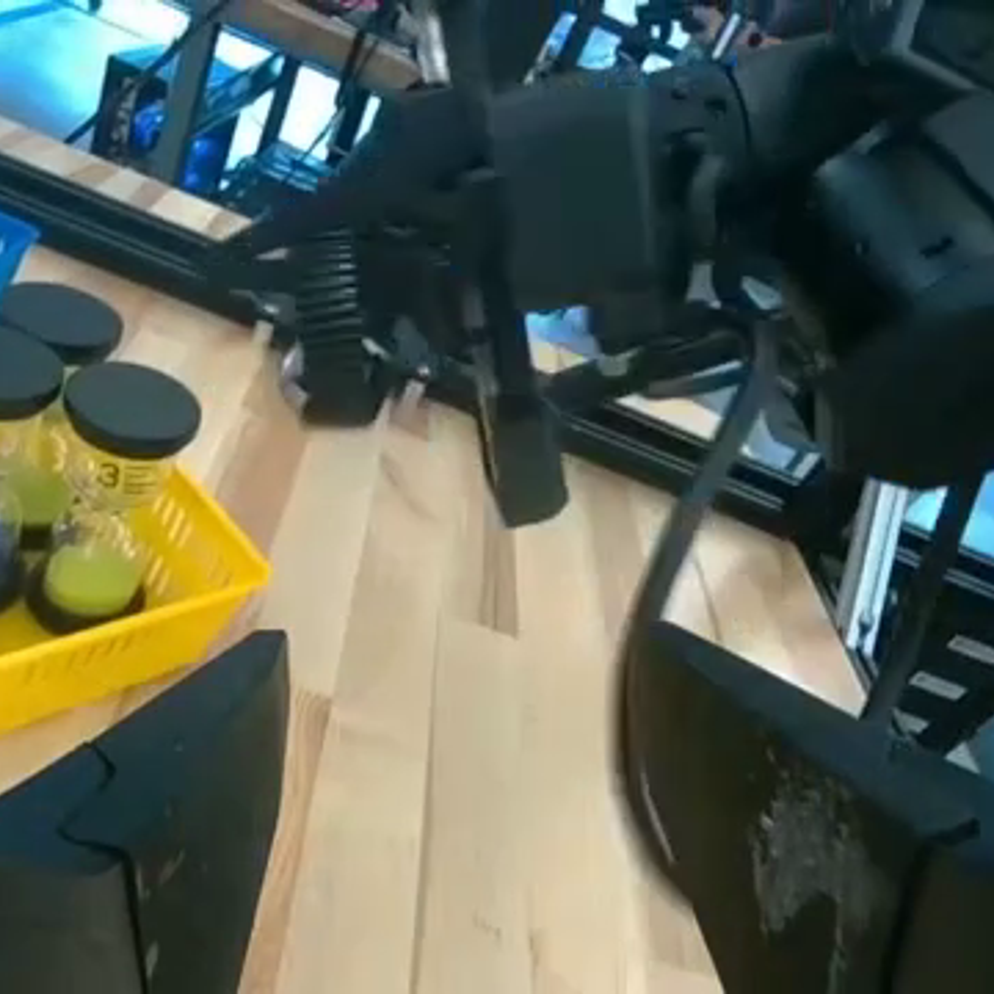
Vertical misalignment, gripper frame, to the yellow tray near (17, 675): how much and which way, in cm? Leave out the unit. Count down as positive. 8.7
Q: lateral offset of the yellow tray from the end effector's fingertips. [cm] Leave out the unit. Positive means right. -12.5
Determine how far the end effector tips are from the black round cap near (128, 401). [cm] Leave out the unit. 22.6
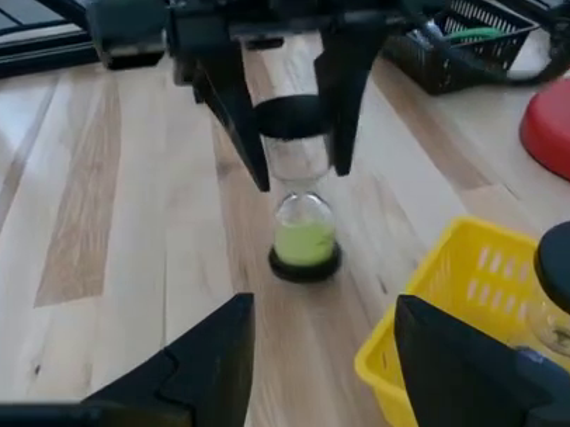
Q: lateral offset of the yellow tray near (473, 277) from the end effector's fingertips. [cm] Leave out the unit. Use signs: + is right. 9.5
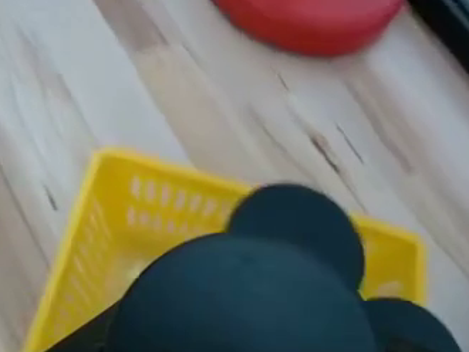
Q: lateral offset of the yellow tray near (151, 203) from the end effector's fingertips. [cm] Leave out the unit. Positive means right. -2.7
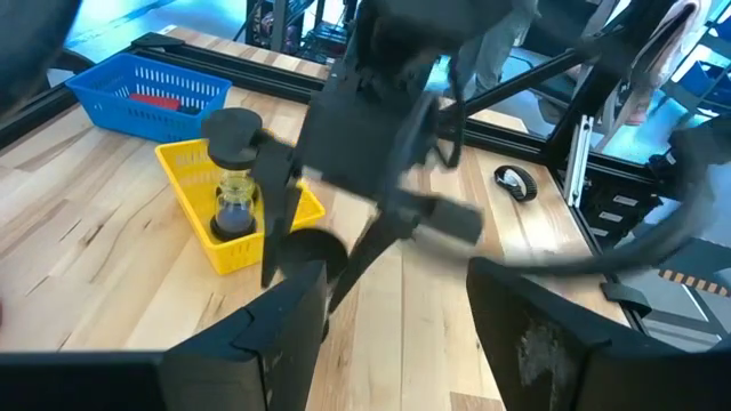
Q: lateral offset of the yellow tray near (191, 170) from the end effector's fingertips. [cm] Leave out the unit. Positive means right. -20.0
